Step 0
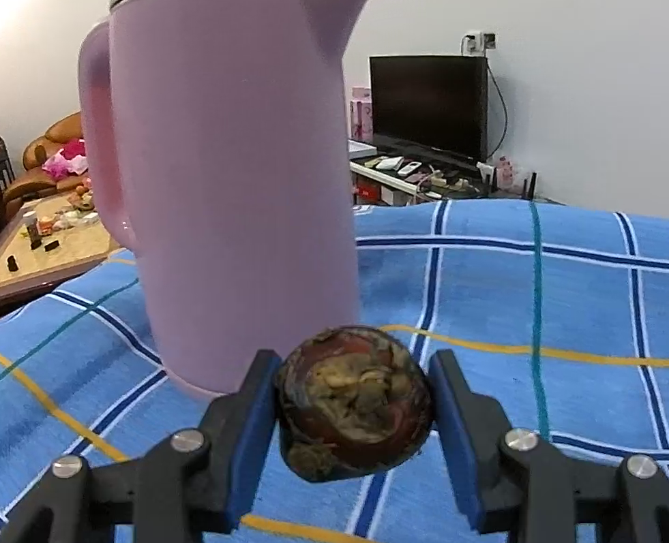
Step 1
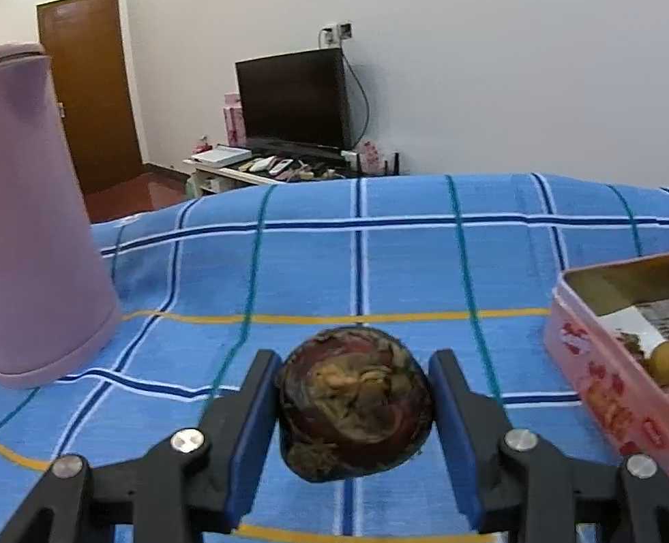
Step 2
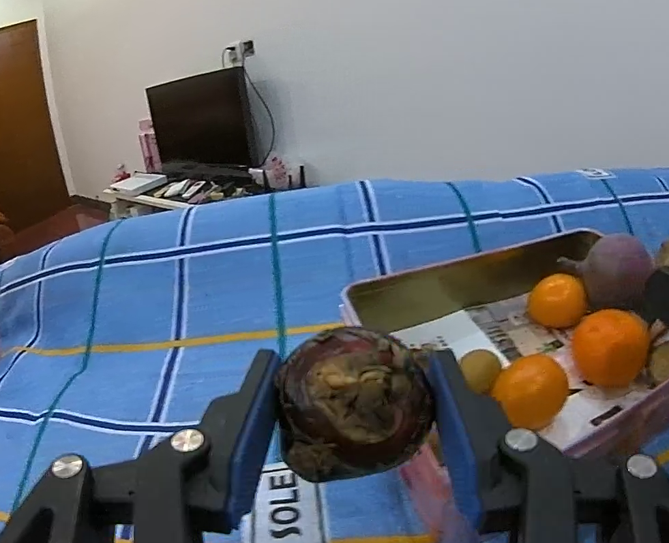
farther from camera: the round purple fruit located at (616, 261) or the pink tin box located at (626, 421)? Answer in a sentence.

That's the round purple fruit.

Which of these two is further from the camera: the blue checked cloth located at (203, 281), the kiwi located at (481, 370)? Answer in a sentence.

The blue checked cloth is further.

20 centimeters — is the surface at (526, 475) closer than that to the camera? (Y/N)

Y

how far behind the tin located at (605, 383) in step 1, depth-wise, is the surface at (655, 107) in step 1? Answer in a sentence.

I'd say 69.4 centimeters.

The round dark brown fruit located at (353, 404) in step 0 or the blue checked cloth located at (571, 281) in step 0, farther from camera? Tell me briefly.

The blue checked cloth.

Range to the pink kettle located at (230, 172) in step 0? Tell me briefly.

Looks like 17.3 centimeters.

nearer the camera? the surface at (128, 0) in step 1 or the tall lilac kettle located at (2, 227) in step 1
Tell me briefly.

the tall lilac kettle located at (2, 227) in step 1

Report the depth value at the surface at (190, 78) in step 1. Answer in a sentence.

The depth is 274.8 centimeters.

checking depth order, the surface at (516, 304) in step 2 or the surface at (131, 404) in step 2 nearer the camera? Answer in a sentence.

It looks like the surface at (131, 404) in step 2 is nearer.

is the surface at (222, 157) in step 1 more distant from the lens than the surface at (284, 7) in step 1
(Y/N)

Y

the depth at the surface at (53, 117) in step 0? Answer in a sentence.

Its depth is about 314.2 centimeters.

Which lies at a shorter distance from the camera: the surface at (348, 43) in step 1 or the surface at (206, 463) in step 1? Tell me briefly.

The surface at (206, 463) in step 1, I think.

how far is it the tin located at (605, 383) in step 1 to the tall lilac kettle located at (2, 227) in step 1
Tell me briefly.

Looks like 36.0 centimeters.

